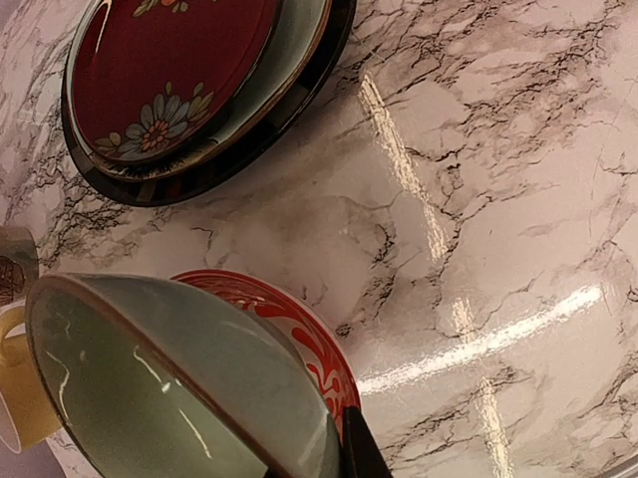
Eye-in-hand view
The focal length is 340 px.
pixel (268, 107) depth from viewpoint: 138 millimeters
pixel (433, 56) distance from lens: 150 millimeters
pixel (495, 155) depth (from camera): 148 millimeters
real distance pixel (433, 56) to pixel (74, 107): 220 millimeters
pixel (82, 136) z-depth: 164 millimeters
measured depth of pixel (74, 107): 164 millimeters
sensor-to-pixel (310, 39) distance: 130 millimeters
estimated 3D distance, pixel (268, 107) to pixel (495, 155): 111 millimeters
